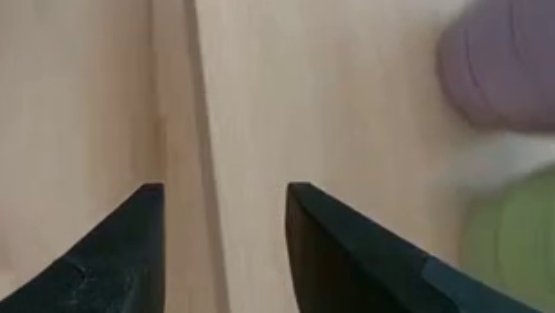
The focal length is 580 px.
Camera distance of the surface at (74, 285)? 2.6 inches, roughly.
Camera distance of the surface at (44, 184)? 13.0 inches, roughly.
Camera distance of the surface at (162, 180)? 14.5 inches, roughly.
Camera distance of the surface at (458, 80)? 11.0 inches, roughly.
Camera distance of the surface at (96, 274)? 2.7 inches, roughly.
Camera distance of the surface at (167, 220)? 14.4 inches, roughly.
Depth of the surface at (94, 47) from the viewer? That's 14.0 inches.
